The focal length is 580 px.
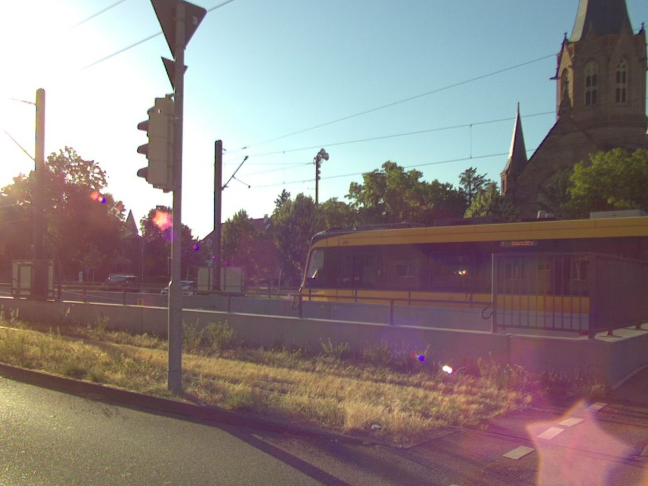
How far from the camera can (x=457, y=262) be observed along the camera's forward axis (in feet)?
63.0

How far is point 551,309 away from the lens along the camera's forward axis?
1730cm

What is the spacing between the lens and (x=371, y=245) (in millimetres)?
21022

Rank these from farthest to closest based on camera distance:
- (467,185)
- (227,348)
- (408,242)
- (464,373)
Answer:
(467,185) > (408,242) > (227,348) > (464,373)

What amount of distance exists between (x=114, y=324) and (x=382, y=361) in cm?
825

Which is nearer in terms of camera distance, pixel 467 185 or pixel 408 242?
pixel 408 242

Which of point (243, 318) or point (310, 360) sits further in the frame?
point (243, 318)

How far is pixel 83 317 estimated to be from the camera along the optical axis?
15.5 metres

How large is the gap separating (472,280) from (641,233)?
229 inches

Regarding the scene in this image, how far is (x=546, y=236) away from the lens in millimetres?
17553

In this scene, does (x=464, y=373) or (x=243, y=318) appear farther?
(x=243, y=318)

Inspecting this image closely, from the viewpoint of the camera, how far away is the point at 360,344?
396 inches

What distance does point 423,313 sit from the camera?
18186mm

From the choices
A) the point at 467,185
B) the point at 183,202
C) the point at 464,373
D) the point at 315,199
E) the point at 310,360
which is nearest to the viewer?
the point at 183,202

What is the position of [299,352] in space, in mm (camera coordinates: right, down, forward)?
(-472, 1994, 10837)

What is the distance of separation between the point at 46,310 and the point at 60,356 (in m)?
9.03

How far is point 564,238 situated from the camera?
17244 mm

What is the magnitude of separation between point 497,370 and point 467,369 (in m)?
0.51

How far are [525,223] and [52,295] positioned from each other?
14236 mm

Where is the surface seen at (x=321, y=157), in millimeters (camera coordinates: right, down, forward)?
(-273, -7069, 50384)

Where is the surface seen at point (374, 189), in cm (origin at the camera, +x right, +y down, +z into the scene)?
(657, -684, 7892)

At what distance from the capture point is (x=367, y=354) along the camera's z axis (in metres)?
9.83

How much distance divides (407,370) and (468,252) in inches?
417
